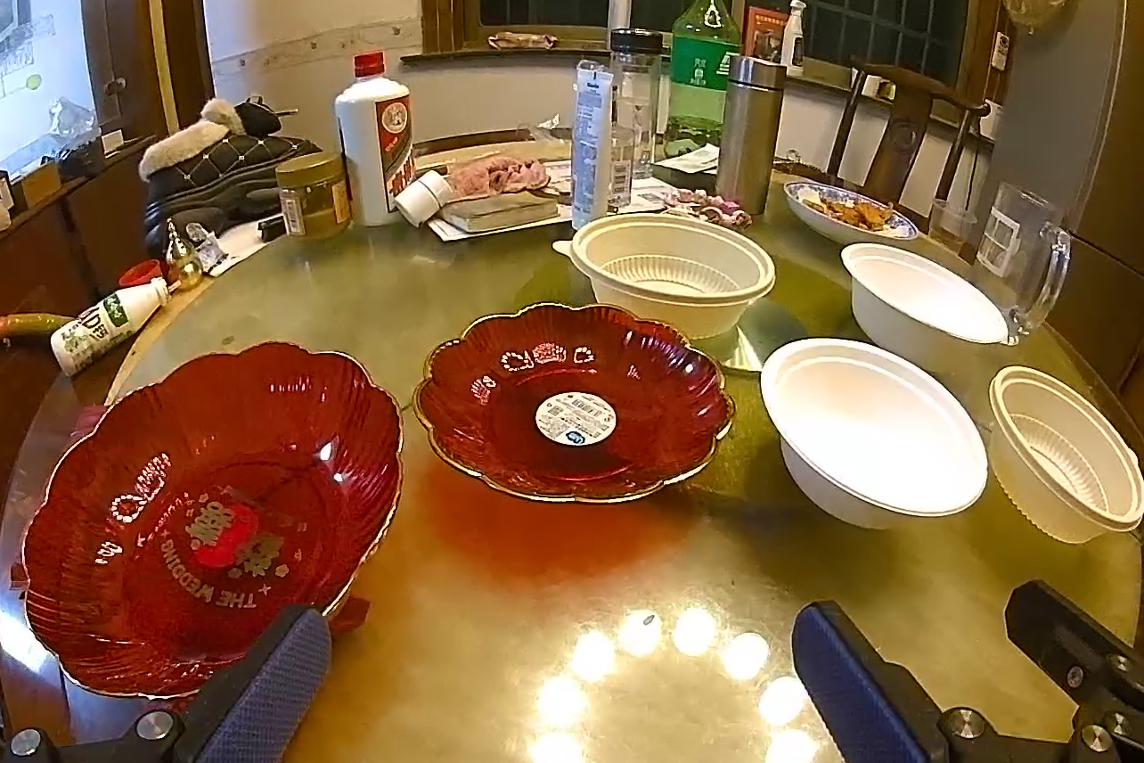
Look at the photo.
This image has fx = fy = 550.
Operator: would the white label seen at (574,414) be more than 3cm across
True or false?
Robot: true
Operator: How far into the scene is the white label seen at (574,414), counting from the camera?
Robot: 30.1cm
